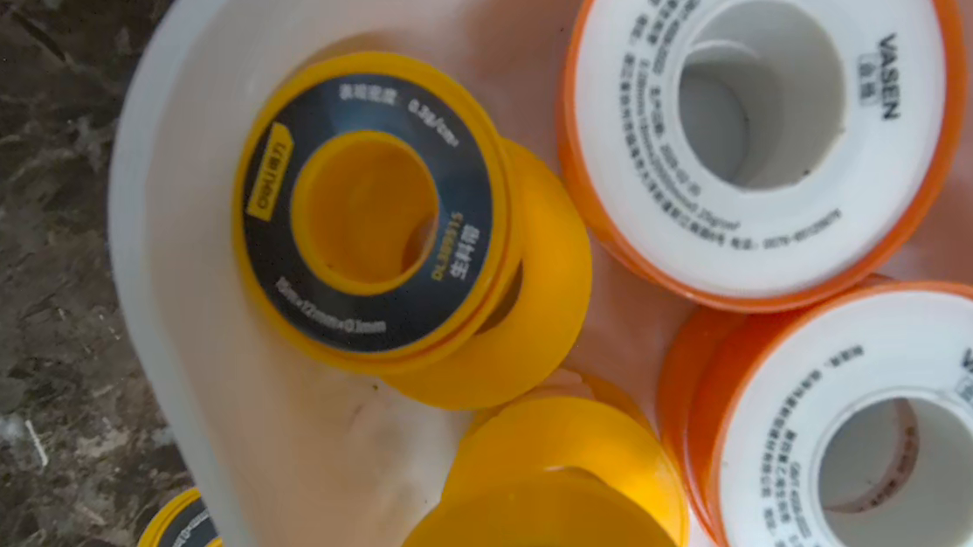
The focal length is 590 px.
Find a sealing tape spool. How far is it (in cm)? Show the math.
Pixel: (814, 47)
Edge pixels: (582, 10), (950, 159)
Span in the image = √((950 - 582)² + (159 - 10)²) = 397 px
Physical span ≈ 7.2 cm
Distance = focal length × physical span / span in the image = 590 × 7.2 / 397 = 10.7 cm
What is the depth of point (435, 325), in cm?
11.1
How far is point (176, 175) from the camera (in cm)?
9.6
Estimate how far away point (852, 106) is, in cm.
10.6
